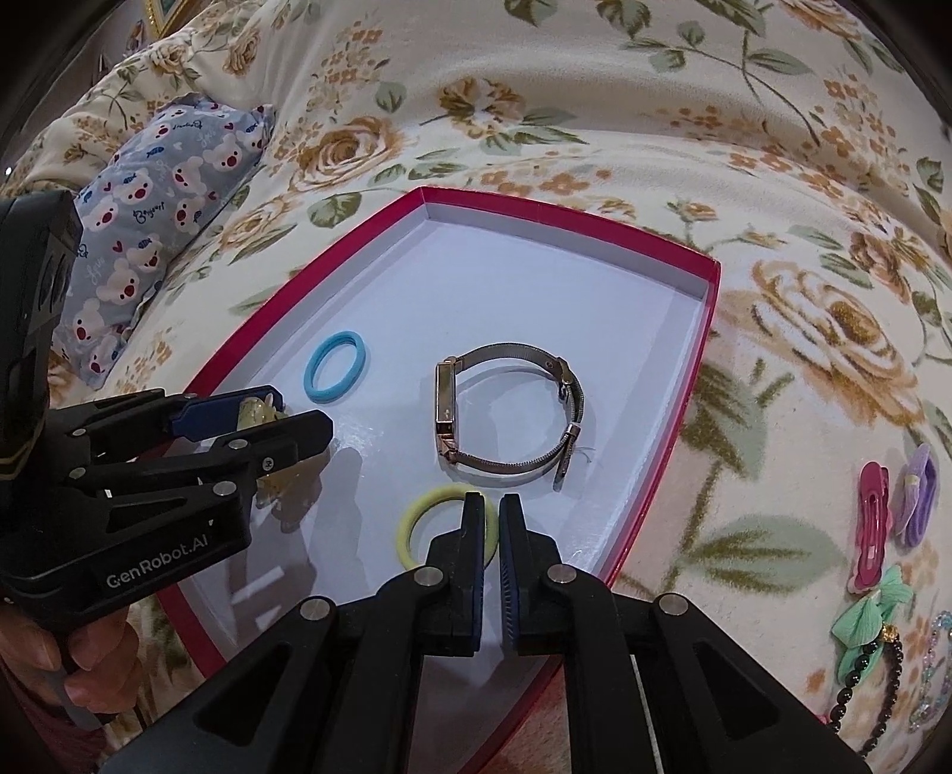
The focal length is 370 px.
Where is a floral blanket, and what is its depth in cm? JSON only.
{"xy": [715, 143], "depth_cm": 24.3}
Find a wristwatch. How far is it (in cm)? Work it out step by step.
Position in the image: (570, 390)
Edge pixels: (435, 398), (581, 419)
Size in the image = √((581 - 435)² + (419 - 398)²) = 148 px
Real size ≈ 5.6 cm
Distance = focal length · real size / size in the image = 370 · 5.6 / 148 = 14.0 cm
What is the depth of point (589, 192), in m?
0.243
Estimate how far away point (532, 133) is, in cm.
30.9
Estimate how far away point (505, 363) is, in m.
0.167
